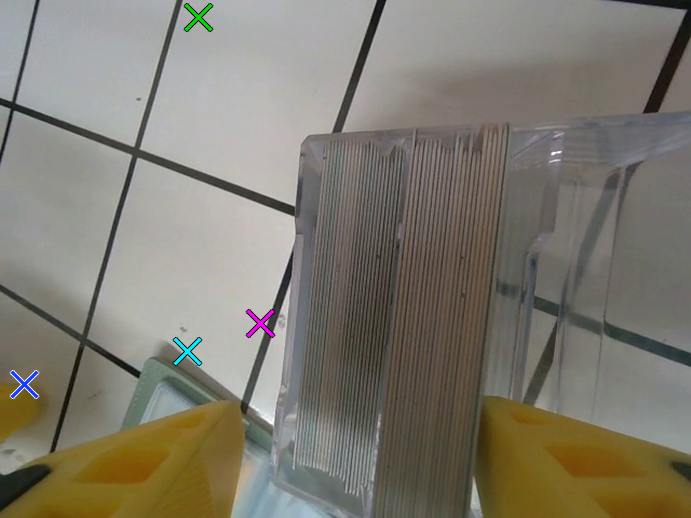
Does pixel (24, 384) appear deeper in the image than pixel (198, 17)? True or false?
true
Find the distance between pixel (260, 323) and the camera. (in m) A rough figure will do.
0.18
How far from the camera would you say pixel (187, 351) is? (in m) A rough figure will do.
0.19
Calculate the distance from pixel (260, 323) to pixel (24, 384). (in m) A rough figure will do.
0.16
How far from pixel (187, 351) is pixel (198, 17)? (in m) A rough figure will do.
0.15
